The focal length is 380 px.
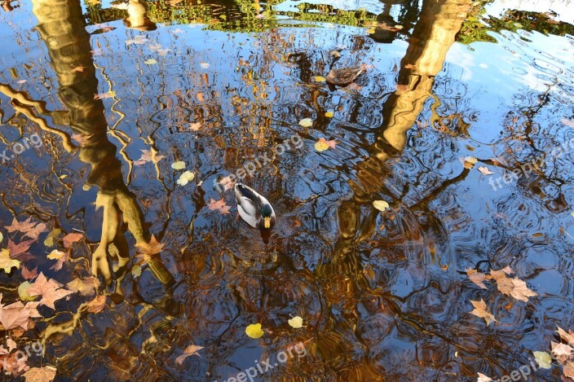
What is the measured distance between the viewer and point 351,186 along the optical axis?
165 inches

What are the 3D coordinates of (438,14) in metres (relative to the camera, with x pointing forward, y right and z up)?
(7.88, 3.13, 3.67)

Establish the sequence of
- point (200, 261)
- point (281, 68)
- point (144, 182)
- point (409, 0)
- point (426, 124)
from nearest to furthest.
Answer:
point (200, 261) < point (144, 182) < point (426, 124) < point (281, 68) < point (409, 0)

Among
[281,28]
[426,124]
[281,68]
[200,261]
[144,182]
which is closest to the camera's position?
[200,261]

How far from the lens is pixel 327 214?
12.8ft

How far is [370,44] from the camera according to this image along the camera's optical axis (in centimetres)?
692

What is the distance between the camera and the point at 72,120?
4.84 m

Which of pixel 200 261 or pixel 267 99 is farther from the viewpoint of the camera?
pixel 267 99

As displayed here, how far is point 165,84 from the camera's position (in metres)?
5.58

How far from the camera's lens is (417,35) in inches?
280

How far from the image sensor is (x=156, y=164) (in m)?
4.32

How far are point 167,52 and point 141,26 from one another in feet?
4.32

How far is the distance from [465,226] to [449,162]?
3.25 feet

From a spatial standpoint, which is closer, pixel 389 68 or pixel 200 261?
pixel 200 261

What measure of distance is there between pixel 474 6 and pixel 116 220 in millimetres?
8833

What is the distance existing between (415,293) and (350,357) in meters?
0.85

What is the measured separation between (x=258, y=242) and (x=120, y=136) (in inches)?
93.8

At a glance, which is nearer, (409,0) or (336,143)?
(336,143)

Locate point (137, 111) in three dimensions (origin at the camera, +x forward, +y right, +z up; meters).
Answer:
(5.02, -2.02, 1.08)

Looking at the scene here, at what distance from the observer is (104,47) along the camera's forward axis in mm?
6331

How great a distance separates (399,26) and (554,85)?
2.93m

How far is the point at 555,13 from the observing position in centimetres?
823

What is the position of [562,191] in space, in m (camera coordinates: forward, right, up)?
(4.35, 3.12, 0.00)
